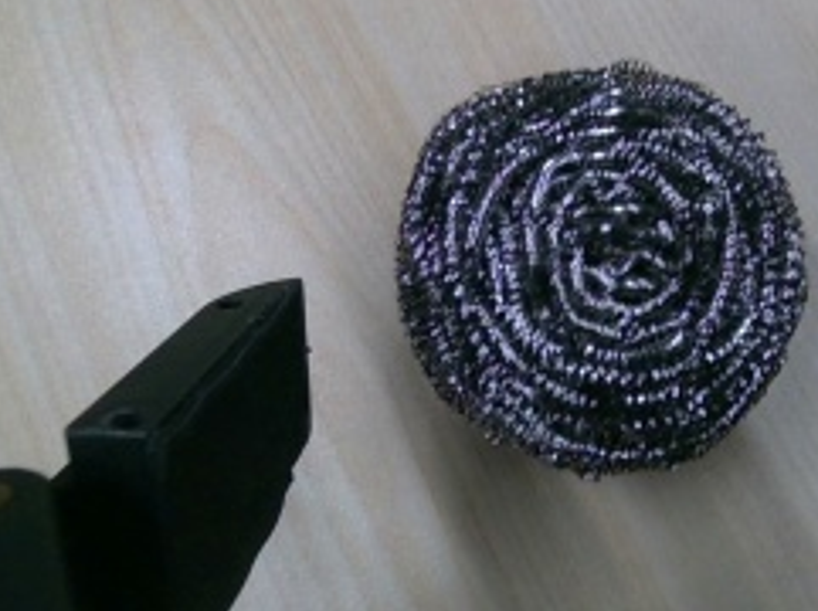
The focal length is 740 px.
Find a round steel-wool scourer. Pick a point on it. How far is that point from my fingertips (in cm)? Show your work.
Where the fingertips would meet: at (573, 307), depth ~ 11.2 cm
Round steel-wool scourer: at (602, 266), depth ~ 9.9 cm
Ahead = object depth - fingertip depth = 9.9 - 11.2 = -1.3 cm
Right of the fingertips ~ 0.3 cm
Down from the fingertips ~ -0.6 cm
Straight-line distance = sqrt(ahead**2 + right**2 + down**2) = sqrt((-1.3)**2 + 0.3**2 + (-0.6)**2) = 1.5 cm
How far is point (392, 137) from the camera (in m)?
0.14
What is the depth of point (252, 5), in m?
0.15
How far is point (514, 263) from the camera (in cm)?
10.1
